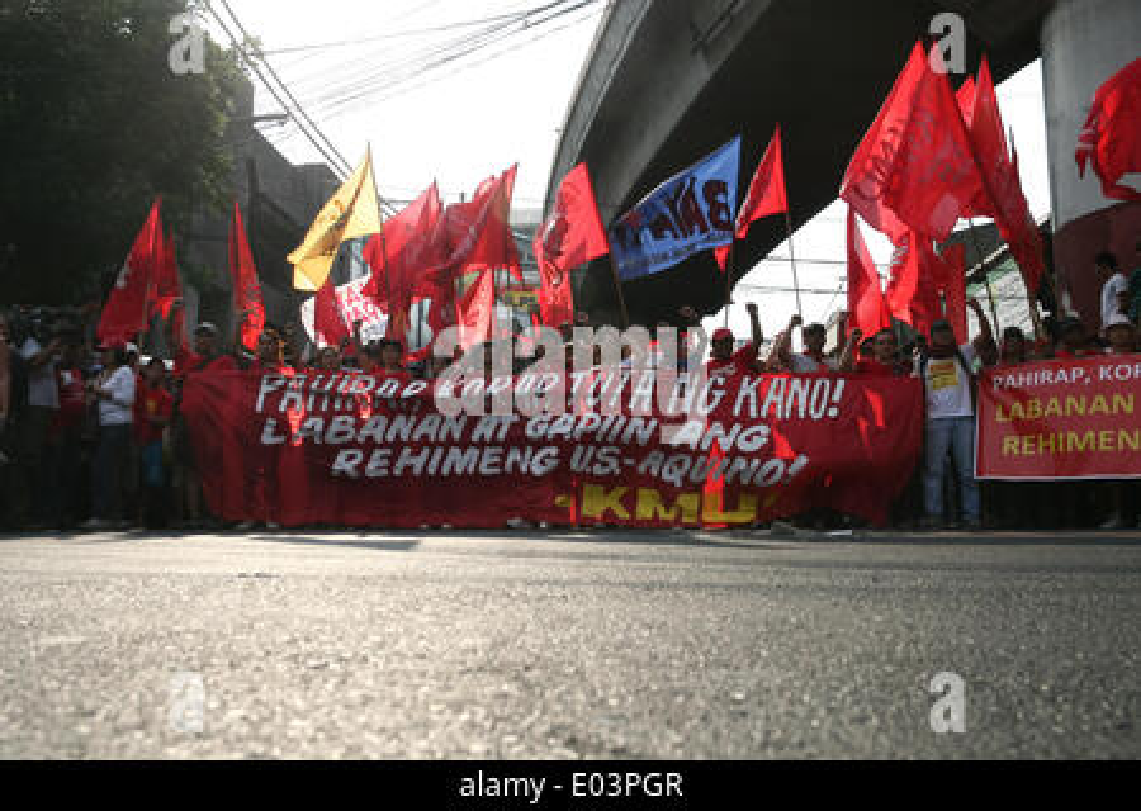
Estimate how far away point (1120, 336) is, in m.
8.25
